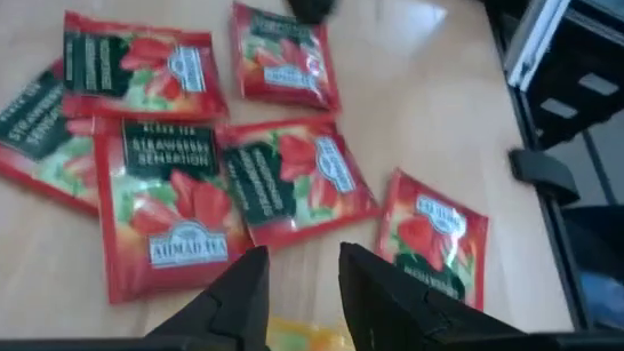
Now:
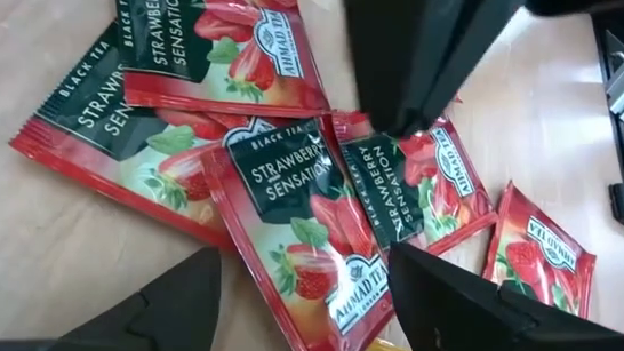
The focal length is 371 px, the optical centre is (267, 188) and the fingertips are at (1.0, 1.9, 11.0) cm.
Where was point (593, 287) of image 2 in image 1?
[490, 244]
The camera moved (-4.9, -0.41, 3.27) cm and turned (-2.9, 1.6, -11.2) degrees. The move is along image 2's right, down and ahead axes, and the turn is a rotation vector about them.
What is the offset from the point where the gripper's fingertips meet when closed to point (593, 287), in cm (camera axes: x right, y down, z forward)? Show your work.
Match in image 1: (490, 244)
Lens distortion: small
With the camera's turn undone = (490, 244) rotated by (2.9, -1.6, 11.2) degrees = (461, 264)
Parallax in x = 461 − 593 = -132 px
Pixels from centre = 461 − 267 = 194 px
Depth = (focal length × move right − pixels from centre × move ahead) / parallax = (371 × (-4.9) − 194 × 3.27) / (-132) = (-1817.9 − 634.38) / (-132) = -2452.28 / (-132) = 18.6 cm
Right of the camera ≈ 16.6 cm
Down from the camera ≈ 5.0 cm
From the fingertips = (right, down, depth) − fingertips = (16.6, 5.0, 18.6) − (1.0, 1.9, 11.0) = (15.6, 3.1, 7.6) cm
If I closed now, would that point be between the fingertips? no
